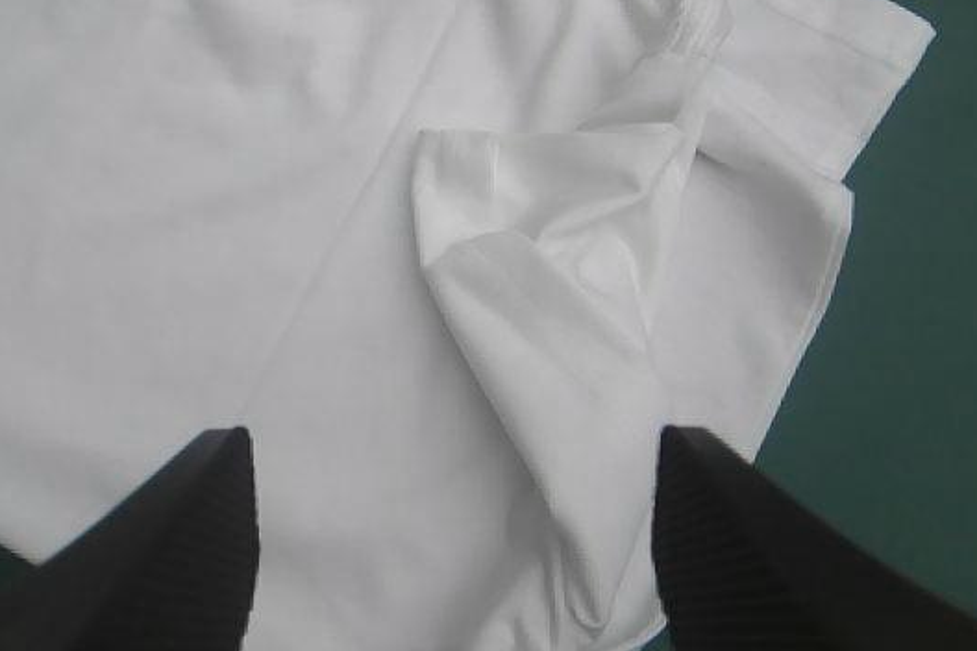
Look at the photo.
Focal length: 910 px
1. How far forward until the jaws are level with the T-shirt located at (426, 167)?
21.6 cm
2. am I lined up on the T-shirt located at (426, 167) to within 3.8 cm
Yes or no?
Yes
